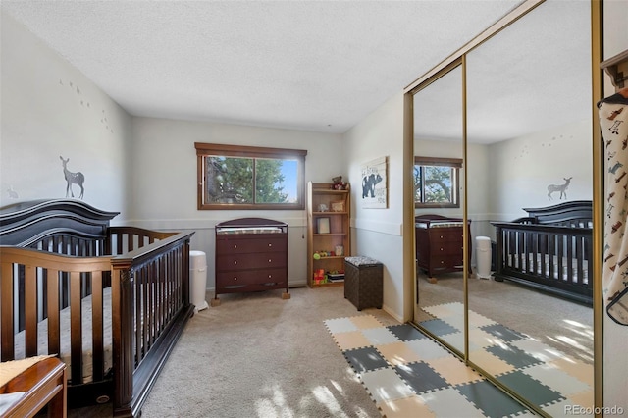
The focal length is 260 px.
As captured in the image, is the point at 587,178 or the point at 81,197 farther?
the point at 81,197

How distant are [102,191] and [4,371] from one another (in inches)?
85.9

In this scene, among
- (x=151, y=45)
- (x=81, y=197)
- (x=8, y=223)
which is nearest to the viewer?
(x=8, y=223)

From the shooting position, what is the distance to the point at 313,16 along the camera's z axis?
1.64 meters

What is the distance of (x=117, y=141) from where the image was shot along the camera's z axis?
305 cm

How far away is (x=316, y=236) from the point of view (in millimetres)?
4047

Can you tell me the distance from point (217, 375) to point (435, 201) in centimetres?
231

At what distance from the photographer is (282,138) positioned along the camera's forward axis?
3.99m

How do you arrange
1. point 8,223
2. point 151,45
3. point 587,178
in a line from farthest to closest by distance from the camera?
point 151,45, point 8,223, point 587,178

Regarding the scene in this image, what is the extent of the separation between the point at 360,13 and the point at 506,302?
2204mm

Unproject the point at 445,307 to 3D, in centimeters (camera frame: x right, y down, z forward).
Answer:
(120, 90, 233)

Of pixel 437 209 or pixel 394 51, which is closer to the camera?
pixel 394 51

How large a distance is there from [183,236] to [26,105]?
1423 mm

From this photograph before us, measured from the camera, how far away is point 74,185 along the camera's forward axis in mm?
2293

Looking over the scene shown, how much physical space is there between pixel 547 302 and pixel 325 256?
2706mm

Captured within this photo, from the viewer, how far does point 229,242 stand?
3.25 m

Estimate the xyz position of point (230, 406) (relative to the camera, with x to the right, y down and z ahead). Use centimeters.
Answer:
(-51, 119, 155)

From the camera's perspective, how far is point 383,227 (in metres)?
3.06

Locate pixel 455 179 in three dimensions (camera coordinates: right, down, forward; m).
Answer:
(1.20, -0.25, 2.17)

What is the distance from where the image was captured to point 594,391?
4.13ft

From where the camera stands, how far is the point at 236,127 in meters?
3.82

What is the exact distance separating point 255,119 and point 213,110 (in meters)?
0.56
